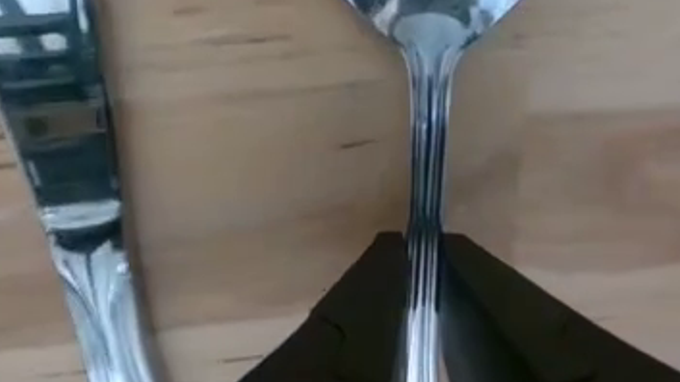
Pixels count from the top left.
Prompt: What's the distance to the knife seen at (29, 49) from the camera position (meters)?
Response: about 0.088 meters

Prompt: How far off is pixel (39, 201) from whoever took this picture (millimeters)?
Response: about 99 millimeters

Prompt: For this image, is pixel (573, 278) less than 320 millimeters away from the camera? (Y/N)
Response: Y

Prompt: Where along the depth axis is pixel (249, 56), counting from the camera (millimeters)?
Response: about 100 millimeters

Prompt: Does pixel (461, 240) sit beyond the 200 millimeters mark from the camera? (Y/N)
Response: N

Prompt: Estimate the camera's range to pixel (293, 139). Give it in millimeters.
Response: about 107 millimeters

